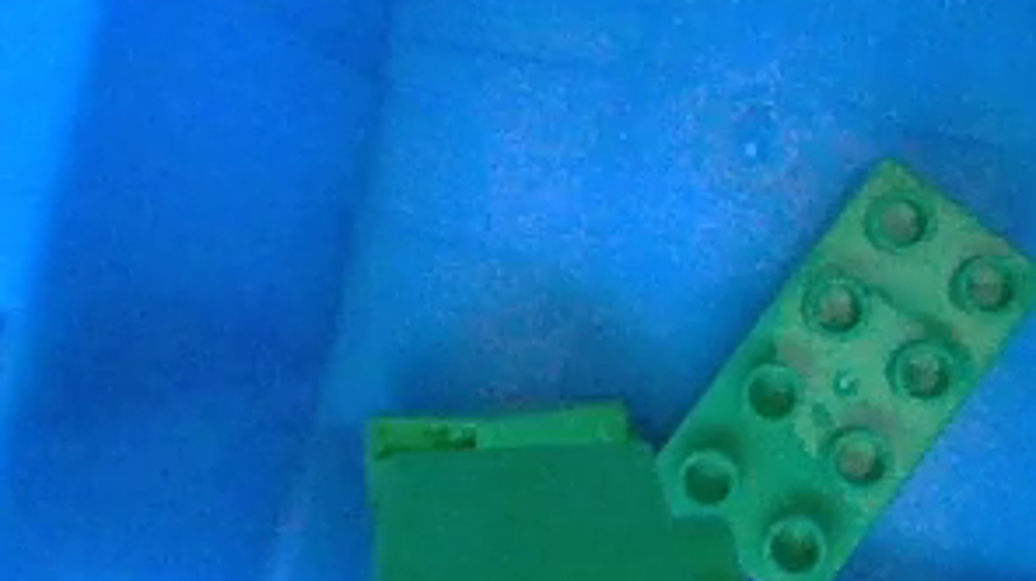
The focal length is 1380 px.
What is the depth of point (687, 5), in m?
0.231
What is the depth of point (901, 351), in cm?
20.5
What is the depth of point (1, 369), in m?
0.126
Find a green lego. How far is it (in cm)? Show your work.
Pixel: (904, 302)
Opposite edges: (761, 322), (929, 447)
Span in the image = √((929 - 761)² + (447 - 322)²) = 209 px
Actual span ≈ 3.1 cm
Distance = focal length · actual span / span in the image = 1380 · 3.1 / 209 = 20.5 cm
